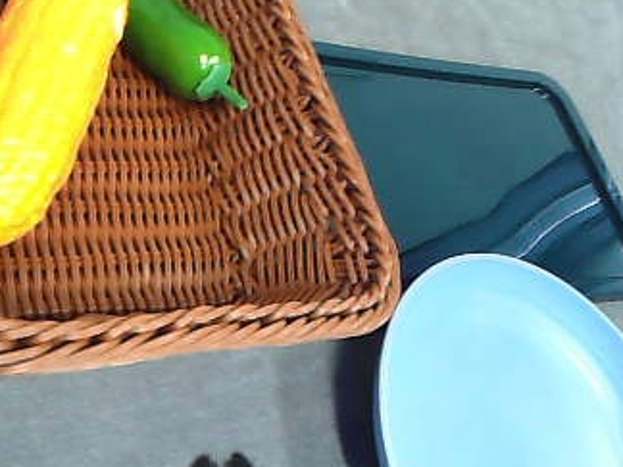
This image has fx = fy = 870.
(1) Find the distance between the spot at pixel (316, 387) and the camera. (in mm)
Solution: Roughly 383 mm
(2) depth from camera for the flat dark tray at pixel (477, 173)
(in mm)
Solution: Roughly 526 mm
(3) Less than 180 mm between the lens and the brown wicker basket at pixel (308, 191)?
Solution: No
